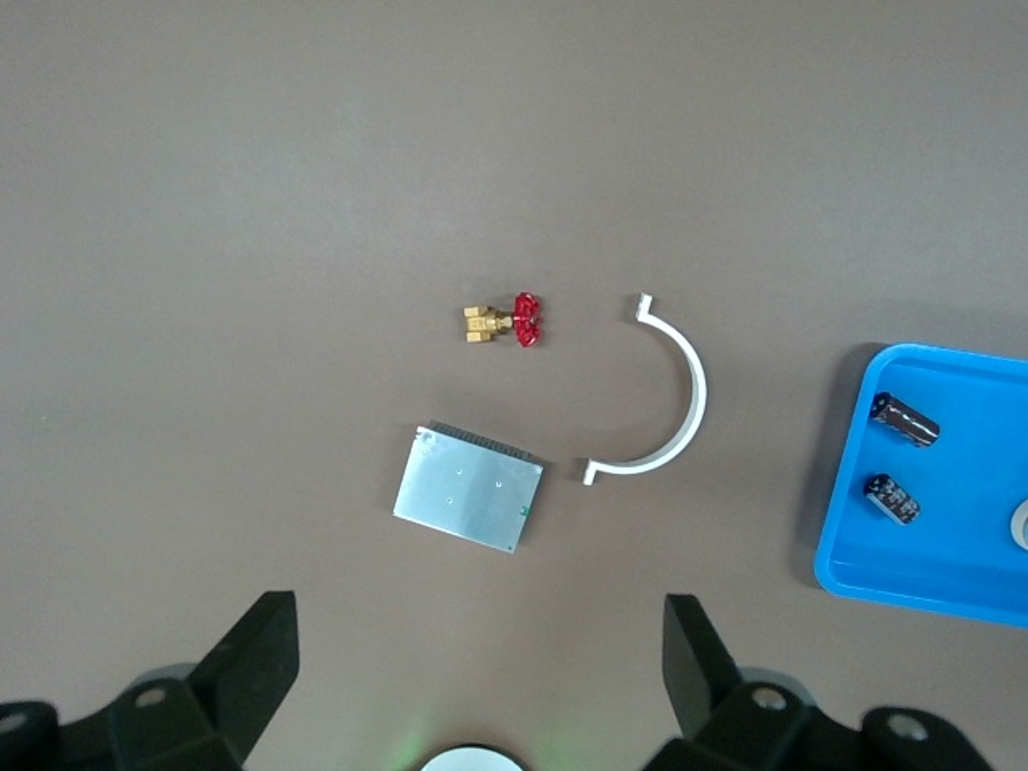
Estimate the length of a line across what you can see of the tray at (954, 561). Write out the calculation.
True size ≈ 26.3 cm
Edges: (918, 608), (961, 352)
Apparent size = sqrt((961 - 918)^2 + (608 - 352)^2) = 260 px
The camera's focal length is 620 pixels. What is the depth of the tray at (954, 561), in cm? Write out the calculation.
Distance from the camera = focal length * true size / apparent size = 620 * 26.3 / 260 = 62.7 cm
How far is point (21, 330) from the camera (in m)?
0.66
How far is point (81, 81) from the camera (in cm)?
61.0
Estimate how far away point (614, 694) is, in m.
0.70
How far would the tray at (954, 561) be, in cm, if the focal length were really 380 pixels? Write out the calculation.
Distance from the camera = focal length * true size / apparent size = 380 * 26.3 / 260 = 38.4 cm
